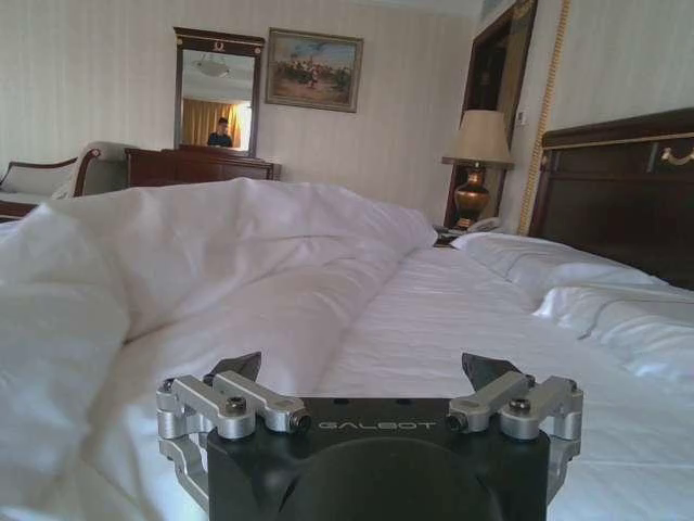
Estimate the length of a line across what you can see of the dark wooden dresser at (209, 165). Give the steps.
Physical span ≈ 110.6 cm
Edges: (128, 168), (274, 163)
Span in pixels = √((274 - 128)² + (168 - 163)²) = 146 px
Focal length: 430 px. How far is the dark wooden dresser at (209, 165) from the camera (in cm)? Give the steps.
Distance from the camera = focal length · physical span / span in pixels = 430 · 110.6 / 146 = 325.7 cm
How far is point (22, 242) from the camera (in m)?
0.377
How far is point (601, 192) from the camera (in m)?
1.635
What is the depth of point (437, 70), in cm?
356.8
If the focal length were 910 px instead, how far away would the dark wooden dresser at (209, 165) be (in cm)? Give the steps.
Distance from the camera = focal length · physical span / span in pixels = 910 · 110.6 / 146 = 689.4 cm
